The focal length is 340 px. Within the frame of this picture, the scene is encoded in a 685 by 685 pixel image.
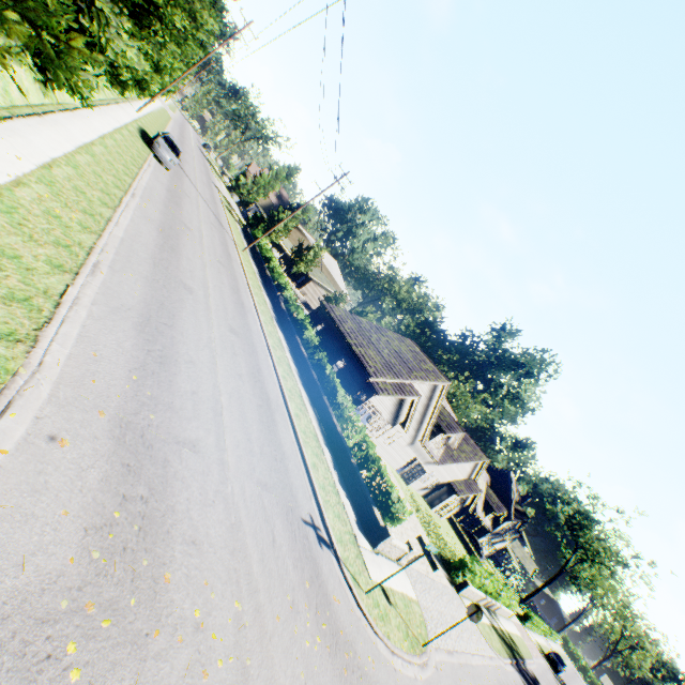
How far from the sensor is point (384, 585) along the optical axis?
1175cm

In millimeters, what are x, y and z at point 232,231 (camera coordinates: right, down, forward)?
(-10911, -11017, 34062)

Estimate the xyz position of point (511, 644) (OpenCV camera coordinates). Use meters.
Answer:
(12.94, 23.22, 26.30)

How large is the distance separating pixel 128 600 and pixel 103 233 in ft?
30.6

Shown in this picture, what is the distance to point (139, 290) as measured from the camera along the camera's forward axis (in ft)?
32.2

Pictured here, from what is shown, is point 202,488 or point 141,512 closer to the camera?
point 141,512

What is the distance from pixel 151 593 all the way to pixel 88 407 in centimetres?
304

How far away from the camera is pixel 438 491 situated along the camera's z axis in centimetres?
3581

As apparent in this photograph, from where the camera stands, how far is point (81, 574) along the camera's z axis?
4.09m

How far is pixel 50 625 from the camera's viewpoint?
3551mm

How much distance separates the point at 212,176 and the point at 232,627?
61225mm

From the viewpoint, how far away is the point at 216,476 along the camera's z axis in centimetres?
755

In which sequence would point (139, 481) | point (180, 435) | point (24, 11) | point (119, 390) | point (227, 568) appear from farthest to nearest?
point (180, 435), point (119, 390), point (227, 568), point (139, 481), point (24, 11)

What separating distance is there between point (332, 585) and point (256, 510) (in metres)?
3.08

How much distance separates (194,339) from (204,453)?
4430 millimetres

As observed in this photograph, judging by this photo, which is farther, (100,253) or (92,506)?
(100,253)

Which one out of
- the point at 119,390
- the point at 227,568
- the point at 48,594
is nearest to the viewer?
the point at 48,594

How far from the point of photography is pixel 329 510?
11.6 meters

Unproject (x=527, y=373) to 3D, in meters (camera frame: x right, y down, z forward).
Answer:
(42.52, 7.02, 78.88)

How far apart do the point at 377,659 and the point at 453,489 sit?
2874 cm

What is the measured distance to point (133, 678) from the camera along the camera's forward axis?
389 centimetres

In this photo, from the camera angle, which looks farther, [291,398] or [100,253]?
[291,398]

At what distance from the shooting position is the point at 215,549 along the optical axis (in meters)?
6.18
